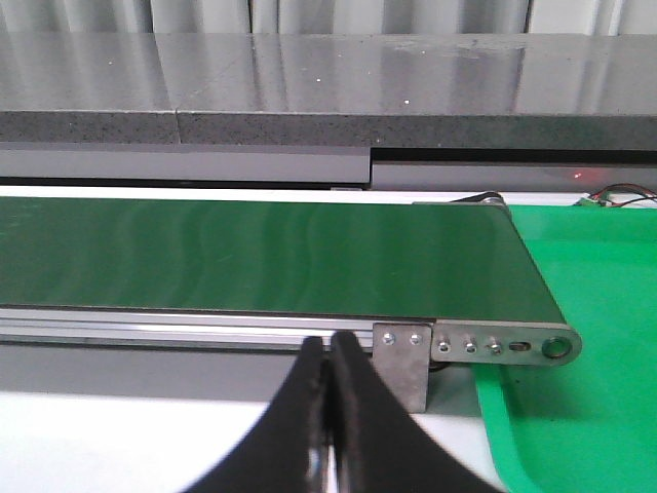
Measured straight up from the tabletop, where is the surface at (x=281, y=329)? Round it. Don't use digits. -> six centimetres
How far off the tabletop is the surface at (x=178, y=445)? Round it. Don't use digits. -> zero centimetres
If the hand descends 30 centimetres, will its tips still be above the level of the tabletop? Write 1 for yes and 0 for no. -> 0
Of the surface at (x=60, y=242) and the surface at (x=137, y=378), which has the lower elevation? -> the surface at (x=137, y=378)
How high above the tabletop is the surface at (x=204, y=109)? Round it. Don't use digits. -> ten centimetres
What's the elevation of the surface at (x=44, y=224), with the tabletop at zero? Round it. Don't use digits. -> seven centimetres
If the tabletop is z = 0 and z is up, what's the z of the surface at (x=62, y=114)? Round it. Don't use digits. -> nine centimetres
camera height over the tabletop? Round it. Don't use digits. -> twenty-six centimetres
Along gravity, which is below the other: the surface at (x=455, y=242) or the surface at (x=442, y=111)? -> the surface at (x=455, y=242)
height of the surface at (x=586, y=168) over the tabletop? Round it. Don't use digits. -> three centimetres
